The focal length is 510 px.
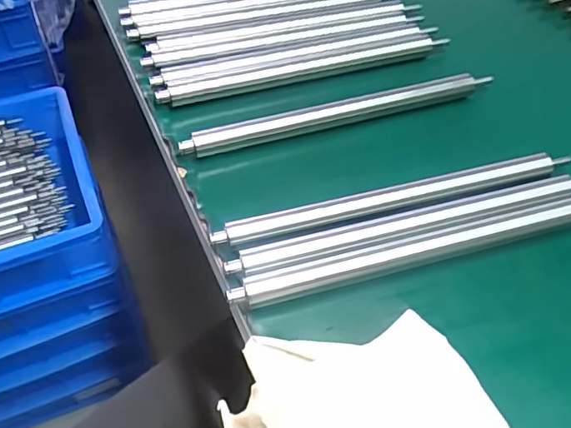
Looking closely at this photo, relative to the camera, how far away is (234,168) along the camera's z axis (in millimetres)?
402

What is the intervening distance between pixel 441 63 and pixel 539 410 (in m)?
0.328

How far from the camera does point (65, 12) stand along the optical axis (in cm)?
128.0

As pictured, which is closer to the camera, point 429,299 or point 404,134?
point 429,299

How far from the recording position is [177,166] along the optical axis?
1.261 feet

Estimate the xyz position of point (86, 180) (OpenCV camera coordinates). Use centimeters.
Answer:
(-26.4, -4.5, 66.5)

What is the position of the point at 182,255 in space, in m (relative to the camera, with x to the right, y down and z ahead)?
(-0.249, 0.099, 1.219)

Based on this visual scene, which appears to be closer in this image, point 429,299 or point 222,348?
point 429,299

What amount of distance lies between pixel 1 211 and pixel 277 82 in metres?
0.447

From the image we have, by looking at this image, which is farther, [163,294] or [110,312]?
[163,294]

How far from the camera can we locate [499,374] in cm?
30.4

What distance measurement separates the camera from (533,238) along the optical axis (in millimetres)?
353

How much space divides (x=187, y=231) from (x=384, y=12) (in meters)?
0.795

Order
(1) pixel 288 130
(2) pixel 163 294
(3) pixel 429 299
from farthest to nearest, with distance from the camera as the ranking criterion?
1. (2) pixel 163 294
2. (1) pixel 288 130
3. (3) pixel 429 299

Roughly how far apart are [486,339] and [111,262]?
0.529m

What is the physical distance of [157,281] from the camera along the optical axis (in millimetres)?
1240

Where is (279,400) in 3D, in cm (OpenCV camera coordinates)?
(-0.3, 10.0, 27.5)

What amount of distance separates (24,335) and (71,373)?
0.153 meters

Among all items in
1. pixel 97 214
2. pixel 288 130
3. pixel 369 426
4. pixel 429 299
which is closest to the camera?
pixel 369 426

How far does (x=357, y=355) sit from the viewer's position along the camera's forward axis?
276 millimetres

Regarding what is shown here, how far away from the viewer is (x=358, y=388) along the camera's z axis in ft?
0.879

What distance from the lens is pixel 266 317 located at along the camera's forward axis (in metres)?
0.323

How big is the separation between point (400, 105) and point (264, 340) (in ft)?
0.784
